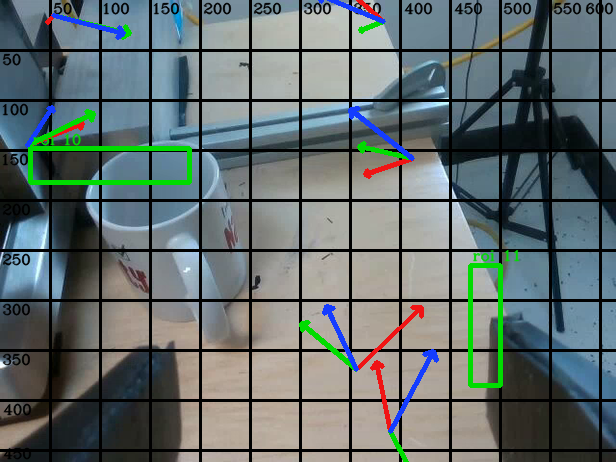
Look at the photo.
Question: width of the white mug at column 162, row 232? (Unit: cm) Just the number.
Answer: 7.7

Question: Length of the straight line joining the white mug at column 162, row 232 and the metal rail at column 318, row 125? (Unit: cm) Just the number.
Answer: 20.0

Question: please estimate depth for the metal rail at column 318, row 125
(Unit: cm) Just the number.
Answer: 49.0

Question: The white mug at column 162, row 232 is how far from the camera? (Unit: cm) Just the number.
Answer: 33.6

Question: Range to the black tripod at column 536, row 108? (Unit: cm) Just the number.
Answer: 113.5

